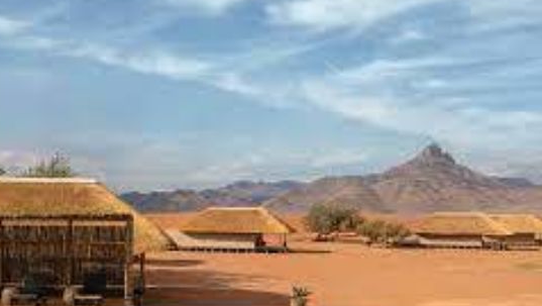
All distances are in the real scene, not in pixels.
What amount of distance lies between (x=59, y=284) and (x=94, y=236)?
164 cm

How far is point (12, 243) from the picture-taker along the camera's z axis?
84.8ft

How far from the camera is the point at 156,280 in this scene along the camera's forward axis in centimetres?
3309

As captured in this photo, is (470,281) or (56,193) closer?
(56,193)

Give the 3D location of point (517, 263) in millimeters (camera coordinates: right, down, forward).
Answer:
(12849, 5740, 51795)

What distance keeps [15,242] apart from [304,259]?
87.1 feet

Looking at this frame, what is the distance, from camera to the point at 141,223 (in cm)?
2599

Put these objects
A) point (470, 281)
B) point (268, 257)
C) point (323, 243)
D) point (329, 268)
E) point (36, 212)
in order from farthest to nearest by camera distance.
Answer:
point (323, 243) > point (268, 257) > point (329, 268) > point (470, 281) > point (36, 212)

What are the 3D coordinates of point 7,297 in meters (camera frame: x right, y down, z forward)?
(-6.38, 3.49, 23.94)

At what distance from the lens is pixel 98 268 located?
2622cm

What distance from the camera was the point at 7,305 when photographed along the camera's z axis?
23946 millimetres

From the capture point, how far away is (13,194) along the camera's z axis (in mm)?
25239

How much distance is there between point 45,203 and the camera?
976 inches

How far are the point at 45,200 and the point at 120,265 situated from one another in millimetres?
2726

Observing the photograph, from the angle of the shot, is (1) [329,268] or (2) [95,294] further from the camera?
(1) [329,268]

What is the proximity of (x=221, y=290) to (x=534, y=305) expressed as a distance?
920 centimetres

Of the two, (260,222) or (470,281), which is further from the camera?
(260,222)

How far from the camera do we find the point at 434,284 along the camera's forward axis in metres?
35.4

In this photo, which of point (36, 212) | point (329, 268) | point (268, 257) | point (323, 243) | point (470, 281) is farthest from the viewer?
point (323, 243)

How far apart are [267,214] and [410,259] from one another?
28.1ft

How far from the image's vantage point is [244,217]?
5558 centimetres

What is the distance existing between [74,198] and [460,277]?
63.7ft

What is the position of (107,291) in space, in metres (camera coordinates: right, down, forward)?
(-4.34, 3.67, 26.24)
